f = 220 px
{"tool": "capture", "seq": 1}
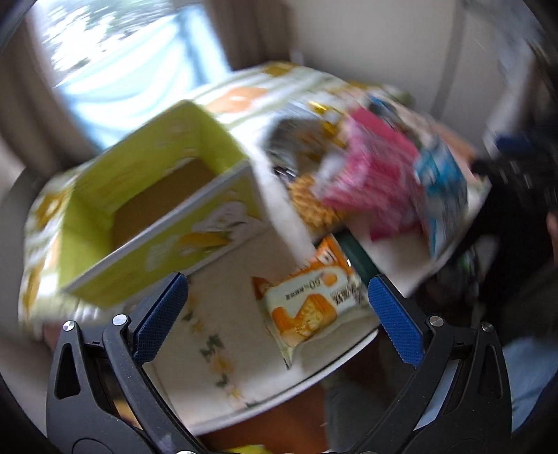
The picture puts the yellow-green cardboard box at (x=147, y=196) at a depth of 15 in.
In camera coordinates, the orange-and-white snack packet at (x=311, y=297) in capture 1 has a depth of 8 in.
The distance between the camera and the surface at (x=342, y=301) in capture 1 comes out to 8 in.
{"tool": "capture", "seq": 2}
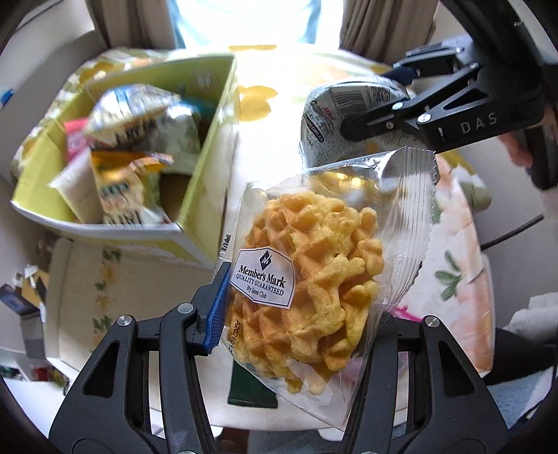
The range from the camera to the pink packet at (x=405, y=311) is 9 in.
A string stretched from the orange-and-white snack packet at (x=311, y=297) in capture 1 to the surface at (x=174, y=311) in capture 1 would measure 6 in.
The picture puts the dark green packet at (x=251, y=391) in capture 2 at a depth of 7 in.
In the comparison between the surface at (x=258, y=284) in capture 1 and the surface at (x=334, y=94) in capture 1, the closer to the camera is the surface at (x=258, y=284) in capture 1.
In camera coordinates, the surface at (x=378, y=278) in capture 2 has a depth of 3 in.
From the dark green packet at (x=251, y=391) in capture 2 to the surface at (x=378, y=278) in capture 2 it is 8 in.
